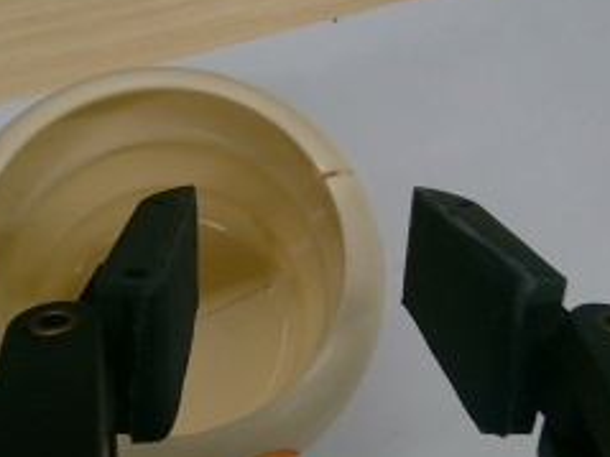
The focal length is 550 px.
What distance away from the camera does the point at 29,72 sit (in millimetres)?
247

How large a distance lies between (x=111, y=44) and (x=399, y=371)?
0.20 metres

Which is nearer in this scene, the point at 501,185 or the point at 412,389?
the point at 412,389

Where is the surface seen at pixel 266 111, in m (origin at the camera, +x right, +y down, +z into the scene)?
(-0.009, -0.028, 0.133)

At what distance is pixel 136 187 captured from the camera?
160mm

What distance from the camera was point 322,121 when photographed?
249mm

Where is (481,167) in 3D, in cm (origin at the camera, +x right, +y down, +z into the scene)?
(7.9, -2.8, 25.7)

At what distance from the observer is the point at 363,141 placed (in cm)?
25.0

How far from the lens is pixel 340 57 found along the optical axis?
0.26 m

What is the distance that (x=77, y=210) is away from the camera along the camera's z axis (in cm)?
15.2

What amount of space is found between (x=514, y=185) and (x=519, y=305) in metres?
0.20

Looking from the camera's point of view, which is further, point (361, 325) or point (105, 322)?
point (361, 325)

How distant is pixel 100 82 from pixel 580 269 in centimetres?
21.3

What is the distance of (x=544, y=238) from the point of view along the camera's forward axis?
0.25 metres

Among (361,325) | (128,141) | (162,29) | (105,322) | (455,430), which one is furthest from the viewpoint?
(162,29)

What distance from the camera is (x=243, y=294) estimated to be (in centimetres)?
21.5

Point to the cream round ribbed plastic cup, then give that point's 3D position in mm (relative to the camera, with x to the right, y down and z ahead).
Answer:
(248, 307), at (-22, 31, 214)

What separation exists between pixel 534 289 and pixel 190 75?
9.3cm
